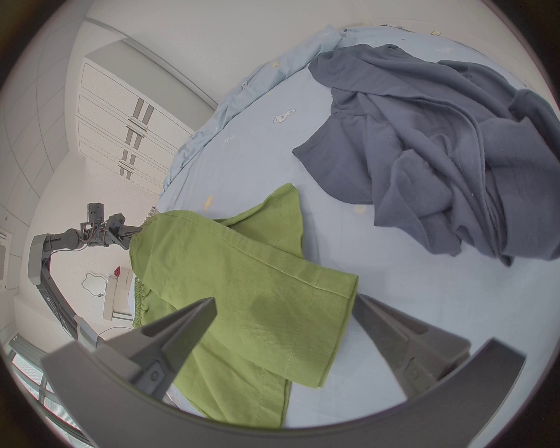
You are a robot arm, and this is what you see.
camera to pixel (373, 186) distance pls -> 0.088 m
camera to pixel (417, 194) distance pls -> 0.067 m
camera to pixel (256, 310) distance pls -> 0.100 m
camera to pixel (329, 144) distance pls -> 0.149 m
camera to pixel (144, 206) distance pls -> 1.993 m
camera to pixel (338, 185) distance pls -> 0.121 m
